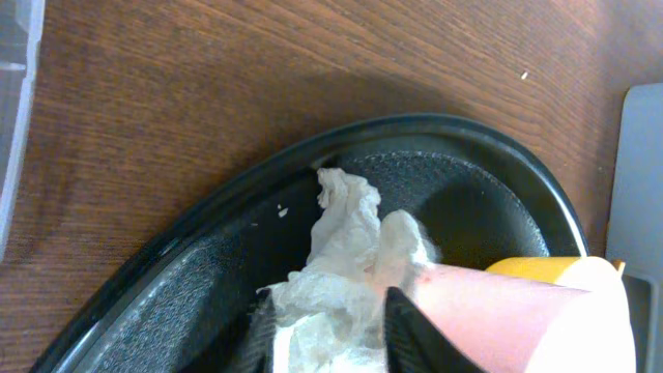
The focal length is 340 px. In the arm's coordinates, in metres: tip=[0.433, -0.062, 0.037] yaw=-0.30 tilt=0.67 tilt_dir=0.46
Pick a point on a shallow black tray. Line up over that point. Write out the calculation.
Shallow black tray: at (452, 172)
Spot straight below the gripper: (270, 268)
Gap right in the image ≈ 0.105 m
Gap up in the image ≈ 0.042 m
Image right, in the arm's axes = (cos(yaw), sin(yaw)) = (cos(-0.30), sin(-0.30)) = (0.955, -0.296)
Image up, in the arm's axes = (-sin(yaw), cos(yaw)) = (0.296, 0.955)
Move = gap right · image right + gap up · image up = 0.105 · (0.955, -0.296) + 0.042 · (0.296, 0.955) = (0.113, 0.009) m
New position = tip + move = (0.433, -0.062) + (0.113, 0.009) = (0.546, -0.053) m
Distance to move = √(0.113² + 0.009²) = 0.113 m
Lined up before the move (within 0.02 m)? 0.113 ≥ 0.02, so no
